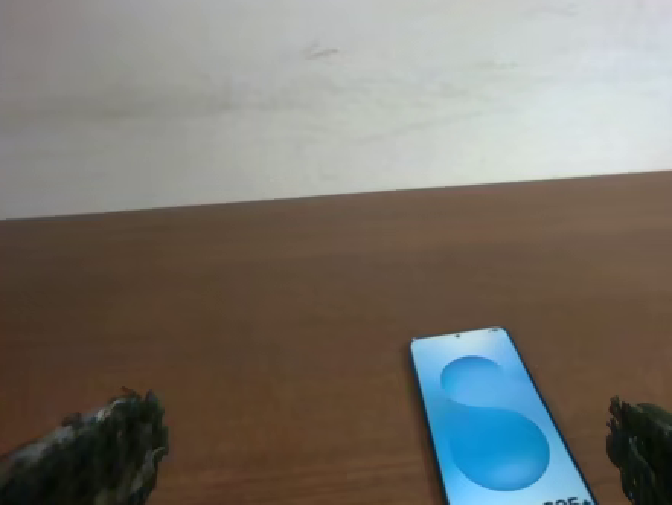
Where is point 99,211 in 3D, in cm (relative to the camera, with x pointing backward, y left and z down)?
(-66.3, 29.5, -5.2)

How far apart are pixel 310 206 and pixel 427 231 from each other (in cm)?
16.1

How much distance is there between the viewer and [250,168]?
24.41 inches

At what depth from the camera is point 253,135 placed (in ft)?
1.964

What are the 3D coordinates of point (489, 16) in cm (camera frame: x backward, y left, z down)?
(-51.4, -16.6, -25.5)

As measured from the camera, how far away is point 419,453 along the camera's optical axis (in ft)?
0.948

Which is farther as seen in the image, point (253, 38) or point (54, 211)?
point (54, 211)

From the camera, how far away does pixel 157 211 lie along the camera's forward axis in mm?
651

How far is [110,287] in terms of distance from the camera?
503mm

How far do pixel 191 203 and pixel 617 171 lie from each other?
0.543 m

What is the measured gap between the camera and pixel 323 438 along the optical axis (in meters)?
0.309

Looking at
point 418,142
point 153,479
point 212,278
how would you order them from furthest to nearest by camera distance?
point 418,142 → point 212,278 → point 153,479

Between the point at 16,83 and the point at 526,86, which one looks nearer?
the point at 526,86

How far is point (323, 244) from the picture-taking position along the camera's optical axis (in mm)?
525

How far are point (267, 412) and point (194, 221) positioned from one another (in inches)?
13.15

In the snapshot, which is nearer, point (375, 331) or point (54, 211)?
point (375, 331)

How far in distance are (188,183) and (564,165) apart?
1.539ft

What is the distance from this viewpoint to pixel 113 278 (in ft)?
1.697

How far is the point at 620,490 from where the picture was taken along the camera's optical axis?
0.248 meters

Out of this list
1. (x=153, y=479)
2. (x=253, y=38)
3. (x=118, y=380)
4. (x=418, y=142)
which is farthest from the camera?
(x=418, y=142)

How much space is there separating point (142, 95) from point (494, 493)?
54.2cm

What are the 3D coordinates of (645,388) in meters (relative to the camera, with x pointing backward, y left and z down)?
(-0.303, -0.203, 0.090)

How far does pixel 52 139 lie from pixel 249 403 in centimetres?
45.2
